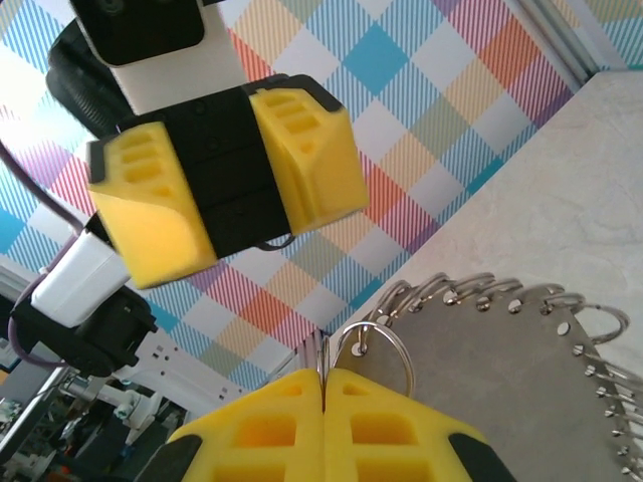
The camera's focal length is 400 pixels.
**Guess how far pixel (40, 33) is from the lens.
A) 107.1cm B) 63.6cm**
B

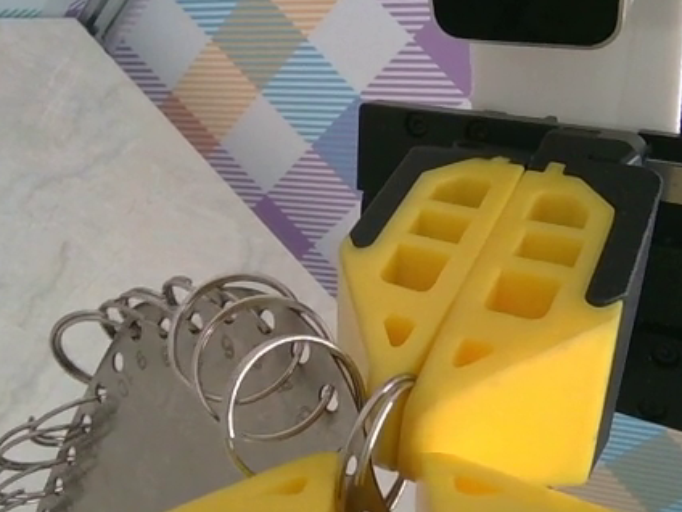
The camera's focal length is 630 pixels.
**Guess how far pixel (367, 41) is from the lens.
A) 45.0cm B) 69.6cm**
B

